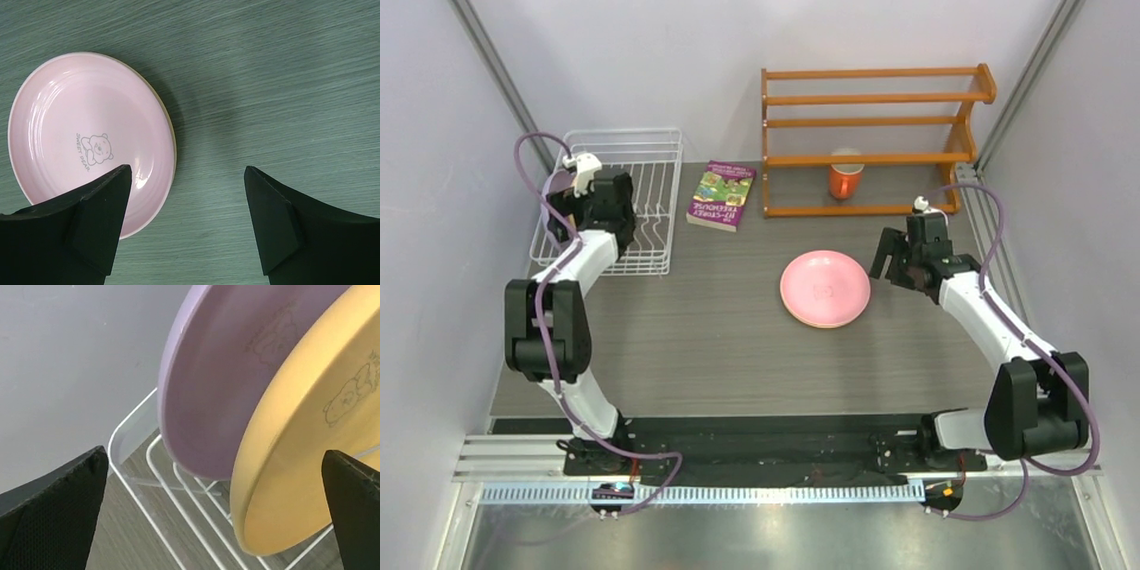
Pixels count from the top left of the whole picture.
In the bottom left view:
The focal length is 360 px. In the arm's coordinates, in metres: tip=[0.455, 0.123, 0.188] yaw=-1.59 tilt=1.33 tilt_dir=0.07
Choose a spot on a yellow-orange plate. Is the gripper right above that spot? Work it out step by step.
Yellow-orange plate: pixel (364, 376)
Going straight down, the gripper lands at: (292, 519)
Gap right in the picture ≈ 0.065 m
Gap up in the picture ≈ 0.053 m
Picture right, in the arm's axes = (cos(yaw), sin(yaw)) = (cos(-1.59), sin(-1.59)) = (-0.019, -1.000)
Picture up, in the arm's axes = (-sin(yaw), cos(yaw)) = (1.000, -0.019)
Move = gap right × picture right + gap up × picture up = 0.065 × (-0.019, -1.000) + 0.053 × (1.000, -0.019) = (0.052, -0.066) m
New position = tip + move = (0.455, 0.123) + (0.052, -0.066) = (0.507, 0.057) m
Distance to move = √(0.052² + (-0.066)²) = 0.084 m
Lined up (within 0.02 m)? 0.084 ≥ 0.02, so no
